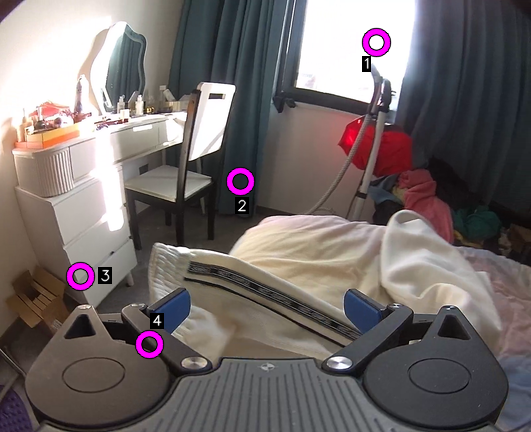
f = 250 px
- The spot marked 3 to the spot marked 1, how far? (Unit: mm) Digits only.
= 2047
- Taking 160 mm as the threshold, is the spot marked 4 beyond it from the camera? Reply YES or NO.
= NO
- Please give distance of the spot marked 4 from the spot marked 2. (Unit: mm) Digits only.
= 1658
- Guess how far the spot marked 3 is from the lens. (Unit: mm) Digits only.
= 727
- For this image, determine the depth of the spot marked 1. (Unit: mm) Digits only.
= 1148
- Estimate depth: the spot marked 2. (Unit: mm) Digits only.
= 1676
